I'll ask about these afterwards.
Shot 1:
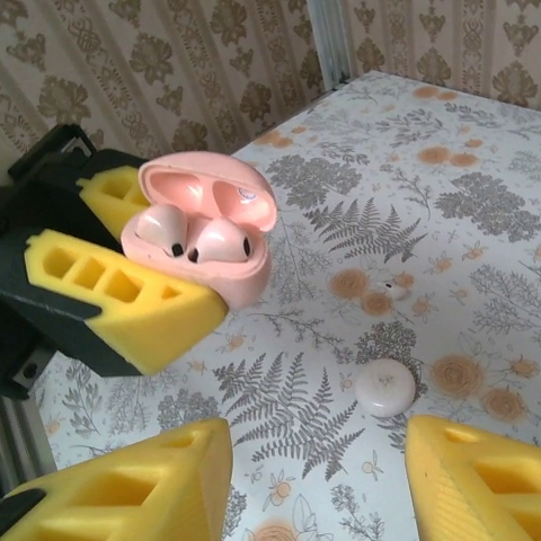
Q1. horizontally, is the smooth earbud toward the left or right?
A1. left

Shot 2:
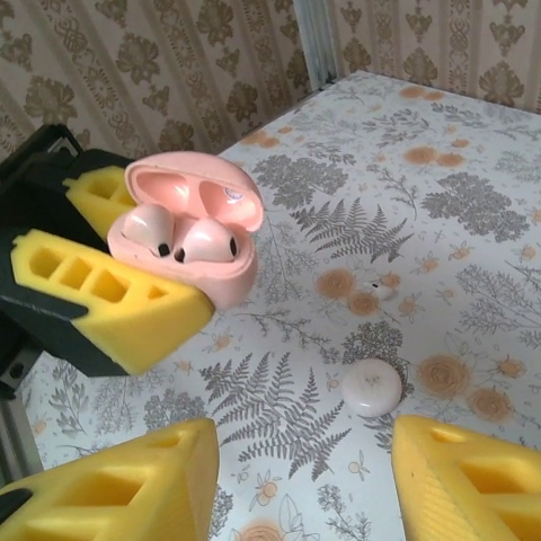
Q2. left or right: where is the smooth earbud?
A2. left

